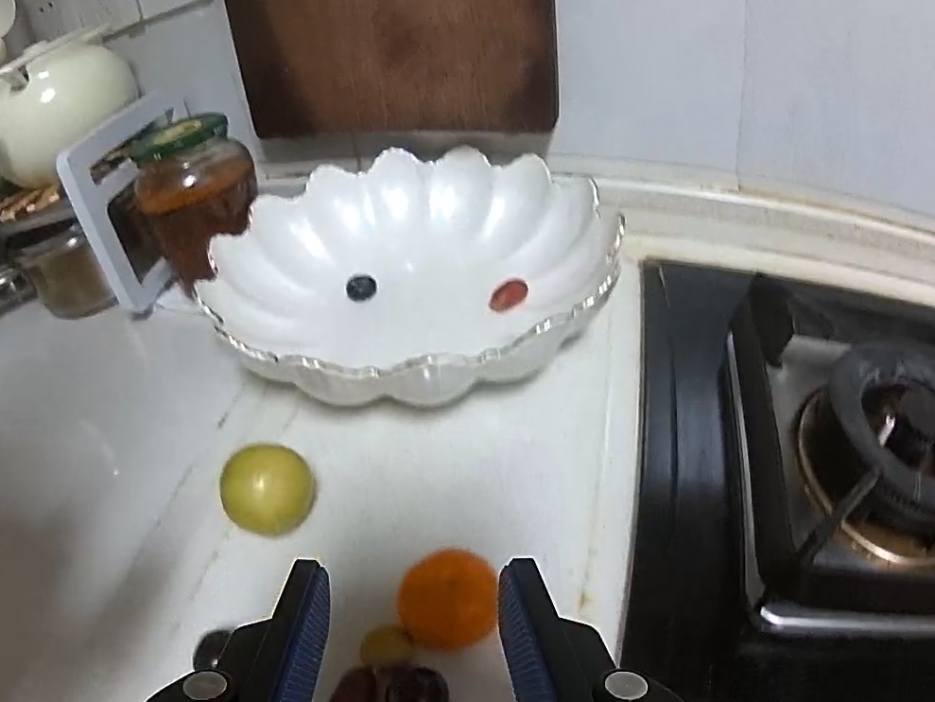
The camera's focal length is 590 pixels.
For a person standing opposite the camera and facing it, which side of the green fruit at (266,484) is the gas hob at (897,449) on from their point of view, left or right?
[A] right [B] left
[B]
Which side of the green fruit at (266,484), right or left, should a spoon go if it must sit between the green fruit at (266,484) and the gas hob at (897,449) in the picture?
[A] right [B] left
[A]
